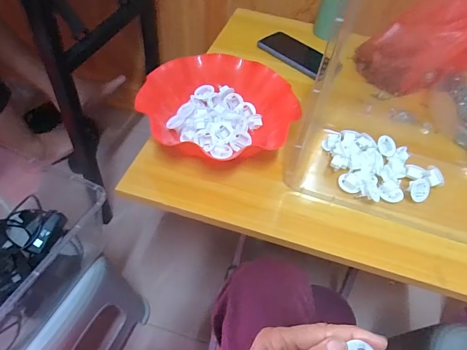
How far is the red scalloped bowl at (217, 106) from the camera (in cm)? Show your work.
Edges: (145, 79), (299, 118)
True size ≈ 24.2 cm
Size in the image = sqrt((299 - 145)^2 + (118 - 79)^2) = 159 px
Focal length ≈ 350 px
Distance from the camera = focal length * true size / size in the image = 350 * 24.2 / 159 = 53.3 cm
